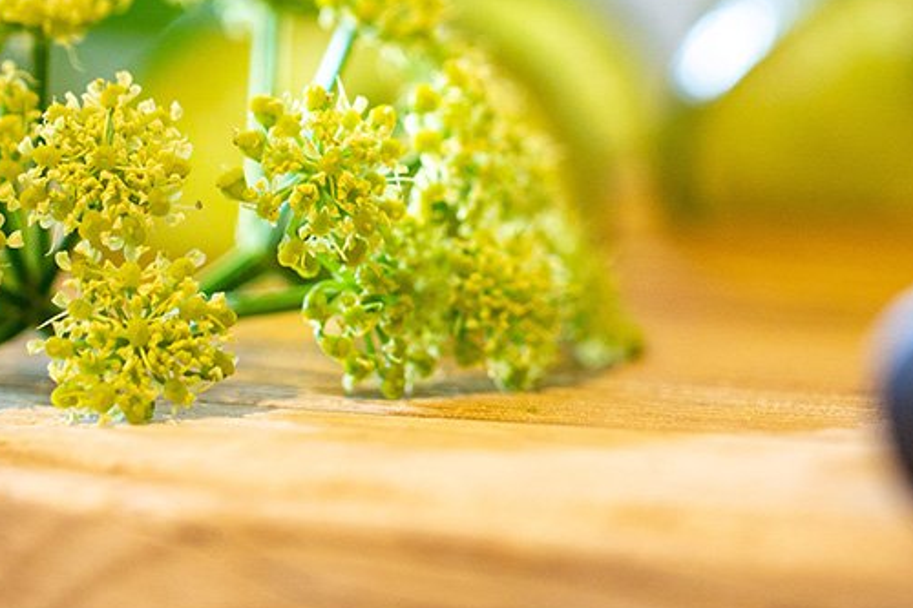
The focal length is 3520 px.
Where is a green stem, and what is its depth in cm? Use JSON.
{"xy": [258, 88], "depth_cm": 27.5}
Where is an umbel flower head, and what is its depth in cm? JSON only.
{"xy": [95, 198], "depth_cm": 24.2}
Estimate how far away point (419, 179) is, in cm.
25.3
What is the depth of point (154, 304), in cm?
24.3
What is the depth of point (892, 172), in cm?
35.8
